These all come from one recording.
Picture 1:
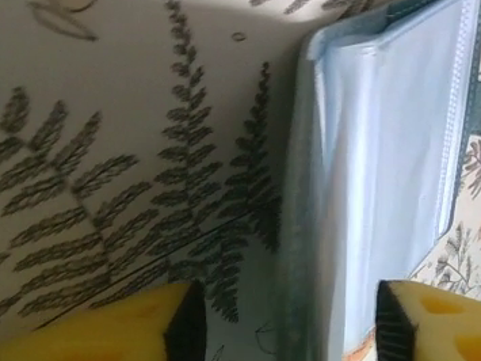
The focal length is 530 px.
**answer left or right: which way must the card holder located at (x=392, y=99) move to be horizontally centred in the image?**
Left.

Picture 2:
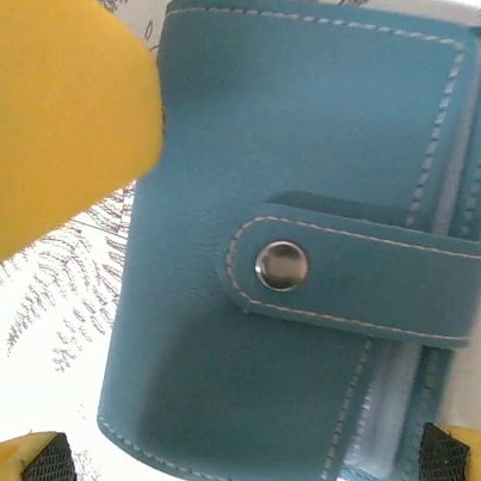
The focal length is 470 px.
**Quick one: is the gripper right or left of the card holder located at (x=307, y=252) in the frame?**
Left.

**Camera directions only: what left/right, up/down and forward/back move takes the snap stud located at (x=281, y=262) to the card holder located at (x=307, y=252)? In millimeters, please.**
5 mm right, 2 mm up, 1 mm back.

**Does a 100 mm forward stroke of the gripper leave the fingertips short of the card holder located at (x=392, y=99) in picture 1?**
No.

